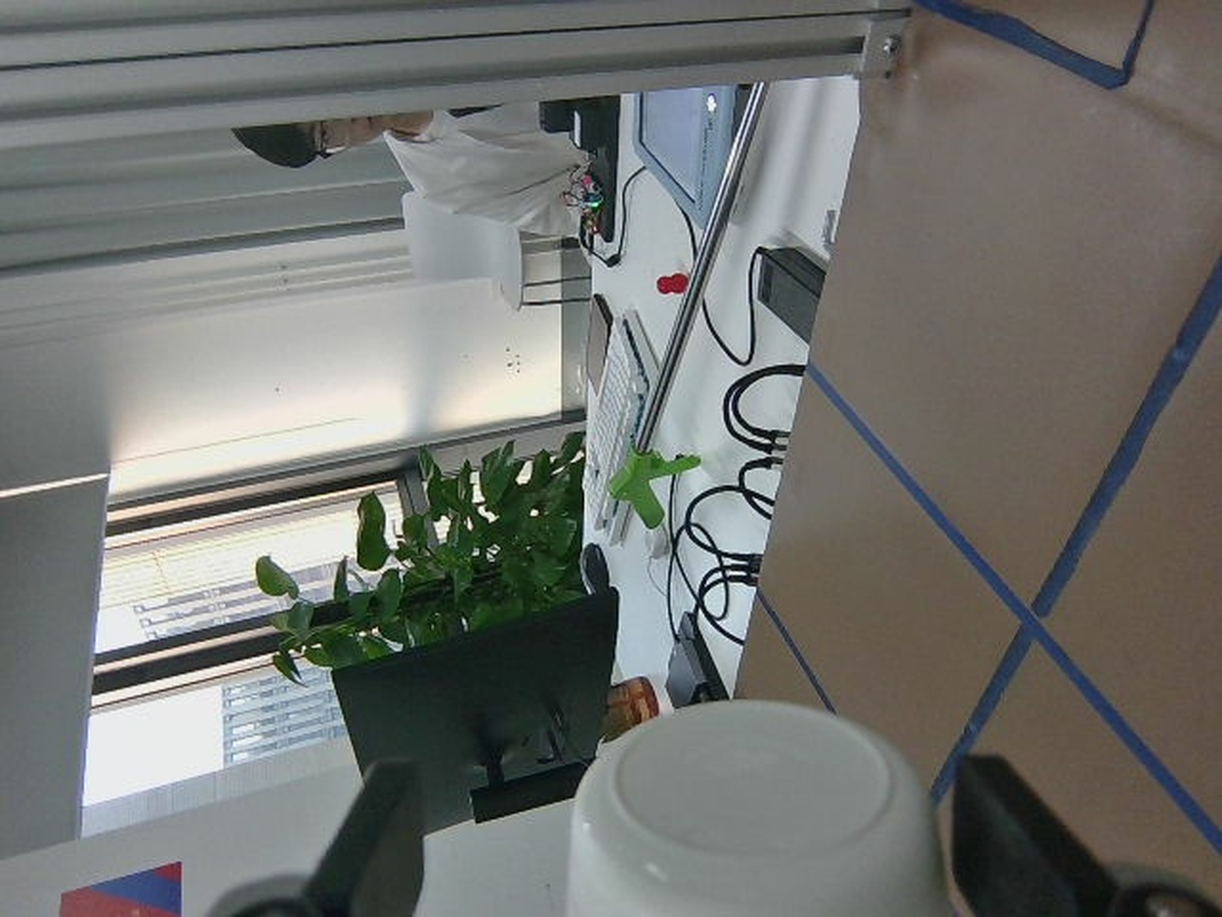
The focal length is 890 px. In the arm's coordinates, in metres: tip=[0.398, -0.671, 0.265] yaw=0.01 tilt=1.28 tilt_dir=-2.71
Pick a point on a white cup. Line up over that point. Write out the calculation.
White cup: pixel (732, 807)
Spot straight below the gripper: (680, 778)
Gap right in the image: about 0.008 m
Gap up in the image: about -0.002 m
Image right, in the arm's axes = (cos(yaw), sin(yaw)) = (cos(0.01), sin(0.01)) = (1.000, 0.010)
Image up, in the arm's axes = (-sin(yaw), cos(yaw)) = (-0.010, 1.000)
Move = gap right * image right + gap up * image up = 0.008 * (1.000, 0.010) + (-0.002) * (-0.010, 1.000) = (0.008, -0.002) m
Target = tip + move = (0.398, -0.671) + (0.008, -0.002) = (0.406, -0.673) m
Length of the move = sqrt(0.008^2 + (-0.002)^2) = 0.008 m
Lined up to begin with (within 0.02 m)? 0.008 < 0.02, so yes
